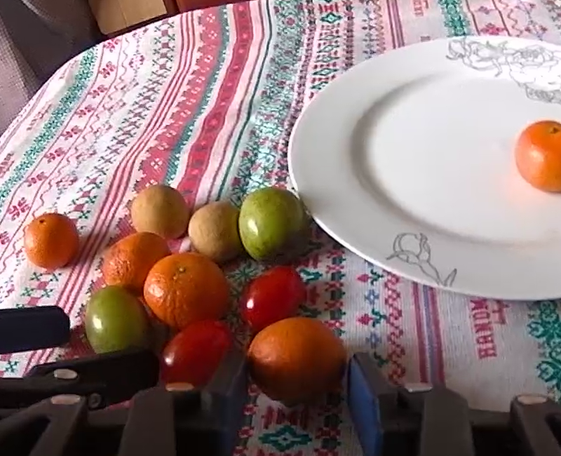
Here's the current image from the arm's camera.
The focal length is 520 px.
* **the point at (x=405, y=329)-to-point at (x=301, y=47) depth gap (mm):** 189
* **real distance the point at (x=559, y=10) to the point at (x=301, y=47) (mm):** 202
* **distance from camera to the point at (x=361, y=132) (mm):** 267
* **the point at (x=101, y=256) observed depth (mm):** 258
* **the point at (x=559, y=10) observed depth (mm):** 331
